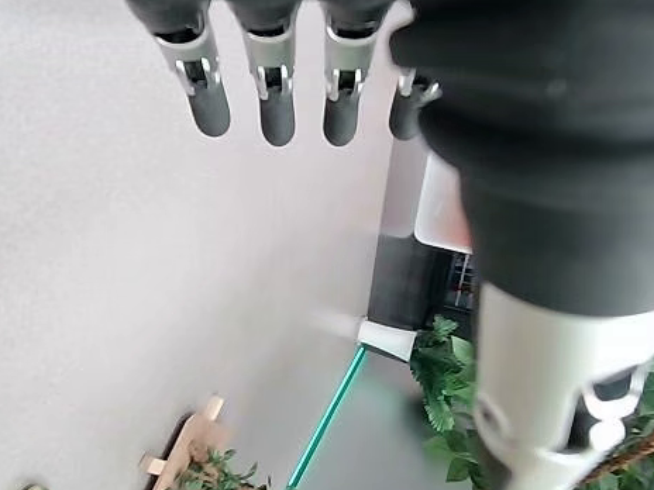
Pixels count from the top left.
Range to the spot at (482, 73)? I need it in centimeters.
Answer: 5.5
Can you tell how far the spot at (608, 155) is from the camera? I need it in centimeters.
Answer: 5.2
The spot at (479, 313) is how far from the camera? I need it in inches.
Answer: 3.1
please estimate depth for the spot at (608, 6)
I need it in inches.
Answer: 1.8
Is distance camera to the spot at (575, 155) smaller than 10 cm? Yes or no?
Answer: yes
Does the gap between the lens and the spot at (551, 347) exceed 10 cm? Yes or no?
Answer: no
